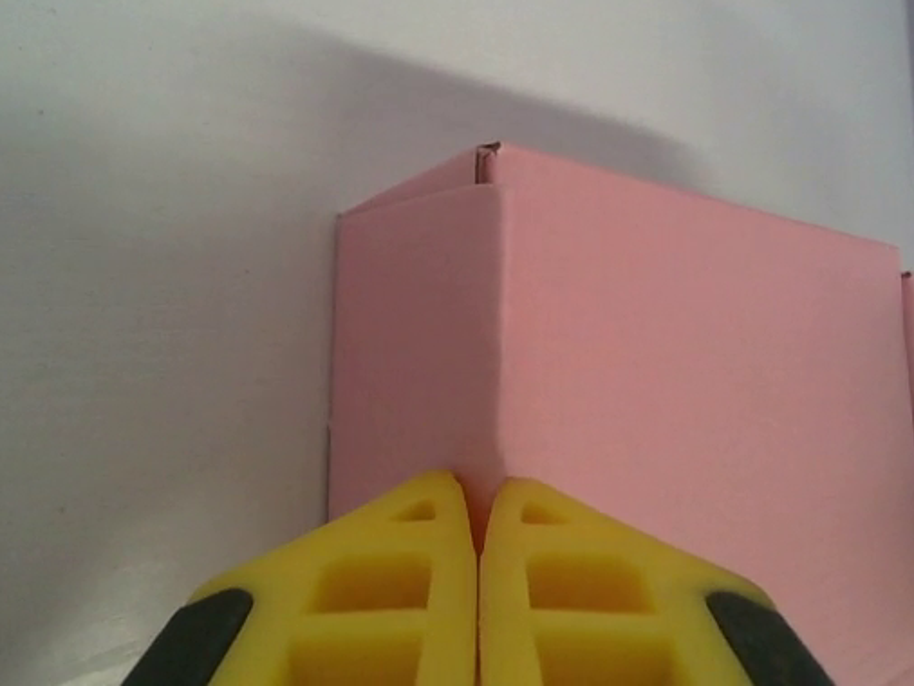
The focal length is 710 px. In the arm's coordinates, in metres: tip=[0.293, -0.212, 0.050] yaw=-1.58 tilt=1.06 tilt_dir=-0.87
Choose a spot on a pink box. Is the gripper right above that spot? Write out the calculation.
Pink box: pixel (694, 361)
Spot straight below the gripper: (293, 480)
Offset right in the picture: about 0.048 m
Offset up in the picture: about 0.020 m
Picture right, in the arm's axes = (cos(yaw), sin(yaw)) = (cos(-1.58), sin(-1.58)) = (-0.009, -1.000)
Picture up, in the arm's axes = (-sin(yaw), cos(yaw)) = (1.000, -0.009)
Move = offset right * picture right + offset up * picture up = 0.048 * (-0.009, -1.000) + 0.020 * (1.000, -0.009) = (0.020, -0.048) m
New position = tip + move = (0.293, -0.212) + (0.020, -0.048) = (0.313, -0.260) m
Distance to move = sqrt(0.020^2 + (-0.048)^2) = 0.052 m
Lined up (within 0.02 m)? 0.052 >= 0.02, so no
